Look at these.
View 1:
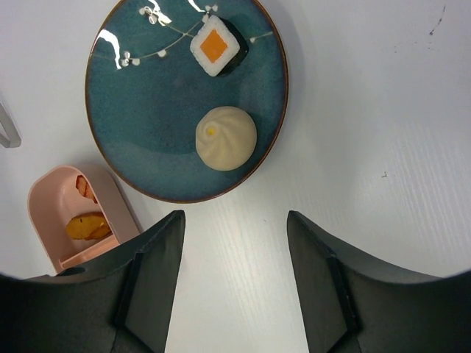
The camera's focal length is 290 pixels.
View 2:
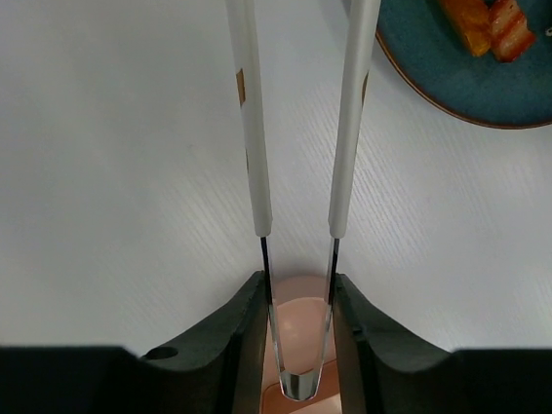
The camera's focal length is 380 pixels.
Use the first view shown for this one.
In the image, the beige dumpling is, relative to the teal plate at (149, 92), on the right.
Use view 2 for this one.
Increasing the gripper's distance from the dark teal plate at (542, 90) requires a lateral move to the left.
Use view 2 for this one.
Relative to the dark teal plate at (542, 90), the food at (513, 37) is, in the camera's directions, 3 cm left, 2 cm up and 2 cm back.
